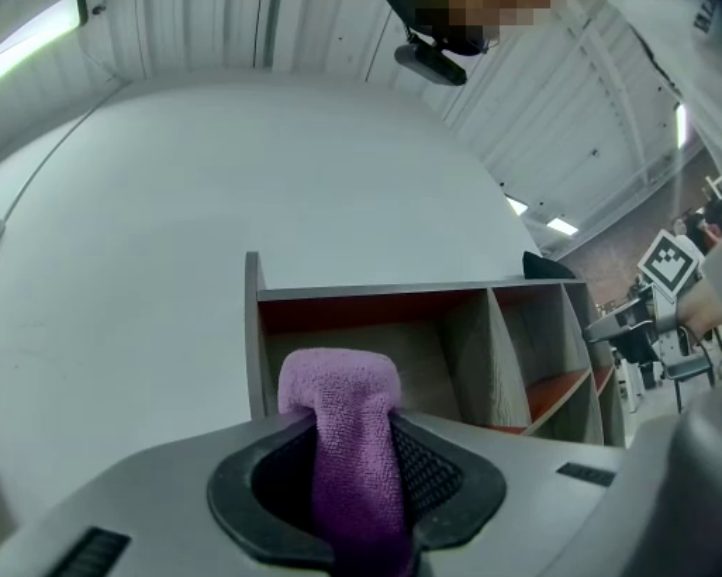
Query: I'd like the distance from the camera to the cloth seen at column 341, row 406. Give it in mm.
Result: ~93 millimetres
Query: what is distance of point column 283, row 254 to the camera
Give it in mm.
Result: ~373 millimetres
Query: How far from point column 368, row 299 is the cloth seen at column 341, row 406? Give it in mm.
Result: ~146 millimetres
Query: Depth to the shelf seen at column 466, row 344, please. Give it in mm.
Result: ~325 millimetres
